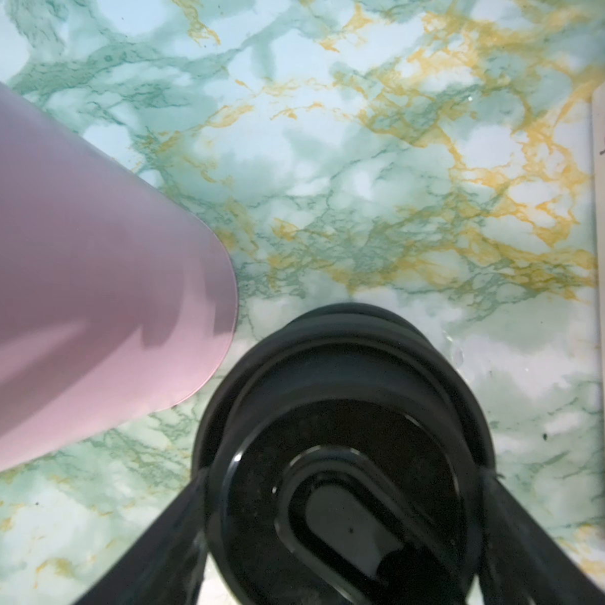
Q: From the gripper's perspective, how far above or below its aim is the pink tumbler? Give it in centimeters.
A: Around 5.8 cm up, I think.
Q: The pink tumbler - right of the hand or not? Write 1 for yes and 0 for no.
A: 0
